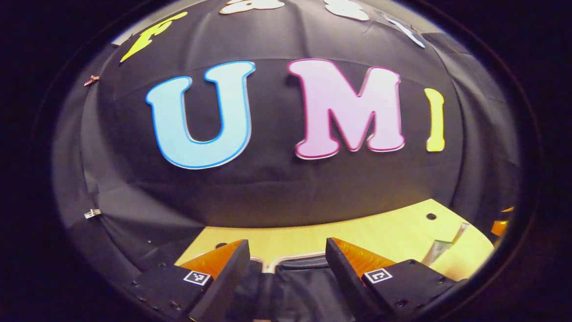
The point at (359, 141) sits 41.4 cm from the camera.
The point at (186, 165) appears at a camera distance of 40.8 cm.
From the point at (187, 71) to the point at (217, 201) it is 48.2 cm.
